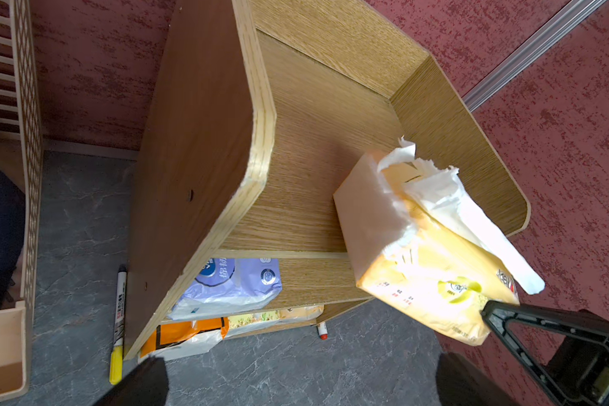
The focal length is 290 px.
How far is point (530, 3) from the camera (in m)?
0.55
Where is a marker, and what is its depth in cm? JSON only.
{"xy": [116, 365], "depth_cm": 35.4}
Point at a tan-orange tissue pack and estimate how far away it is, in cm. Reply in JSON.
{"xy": [437, 261], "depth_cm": 18.1}
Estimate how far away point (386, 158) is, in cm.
22.2
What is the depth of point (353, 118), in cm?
34.4
